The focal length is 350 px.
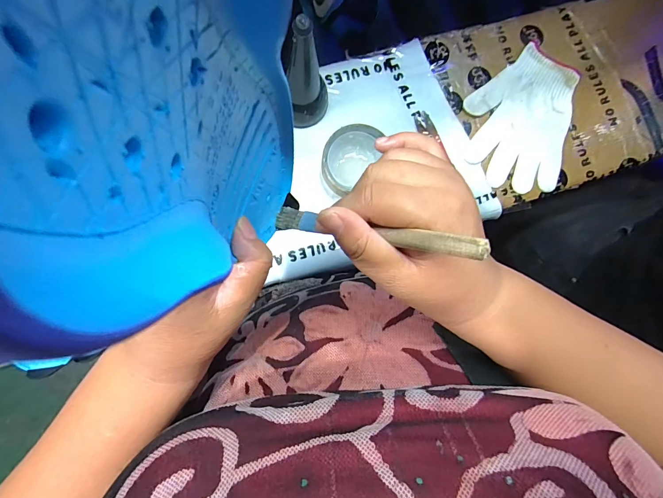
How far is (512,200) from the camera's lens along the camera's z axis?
46.4cm

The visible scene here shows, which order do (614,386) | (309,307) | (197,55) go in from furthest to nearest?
(309,307) > (614,386) > (197,55)

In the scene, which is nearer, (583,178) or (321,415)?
(321,415)

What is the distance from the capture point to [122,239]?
0.066 m

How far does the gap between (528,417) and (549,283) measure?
20.46 inches

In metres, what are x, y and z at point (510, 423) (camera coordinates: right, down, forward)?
(0.086, 0.084, 0.168)

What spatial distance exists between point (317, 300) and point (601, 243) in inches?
21.49

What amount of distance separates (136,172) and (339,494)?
139 mm

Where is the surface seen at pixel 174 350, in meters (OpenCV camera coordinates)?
(-0.088, 0.057, 0.194)

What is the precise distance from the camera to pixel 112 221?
0.208 feet

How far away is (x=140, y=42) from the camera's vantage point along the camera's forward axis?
0.062 m

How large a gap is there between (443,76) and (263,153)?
371mm

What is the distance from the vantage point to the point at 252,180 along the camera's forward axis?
0.670ft

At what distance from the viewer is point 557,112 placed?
0.468 meters

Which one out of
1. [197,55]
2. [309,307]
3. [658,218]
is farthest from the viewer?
[658,218]

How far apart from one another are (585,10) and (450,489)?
0.649 m

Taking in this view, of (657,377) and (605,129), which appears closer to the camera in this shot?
(657,377)

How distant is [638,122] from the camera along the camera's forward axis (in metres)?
0.492

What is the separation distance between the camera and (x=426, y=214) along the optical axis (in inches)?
6.97

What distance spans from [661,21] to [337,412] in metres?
0.728

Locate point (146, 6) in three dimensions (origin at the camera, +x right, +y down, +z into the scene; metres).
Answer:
(-0.033, -0.043, 0.061)

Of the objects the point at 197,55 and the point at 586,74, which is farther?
the point at 586,74

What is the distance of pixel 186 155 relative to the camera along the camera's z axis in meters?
0.096
